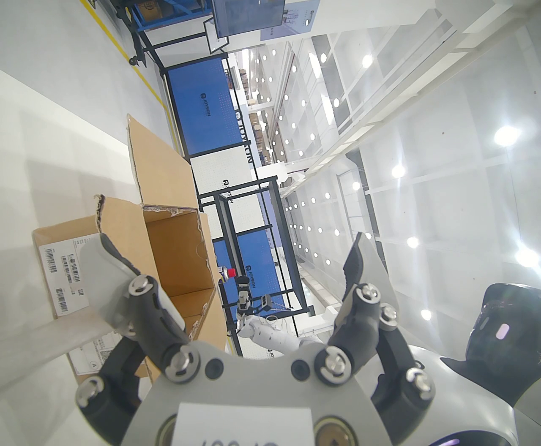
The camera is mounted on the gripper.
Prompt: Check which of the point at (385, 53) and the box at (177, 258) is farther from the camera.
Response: point at (385, 53)

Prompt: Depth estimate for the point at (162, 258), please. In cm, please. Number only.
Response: 55.9

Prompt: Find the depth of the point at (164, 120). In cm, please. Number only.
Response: 293.9

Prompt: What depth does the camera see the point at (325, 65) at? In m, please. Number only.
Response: 5.013

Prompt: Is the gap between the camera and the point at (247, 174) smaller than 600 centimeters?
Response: Yes

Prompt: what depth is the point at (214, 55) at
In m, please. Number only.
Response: 3.220

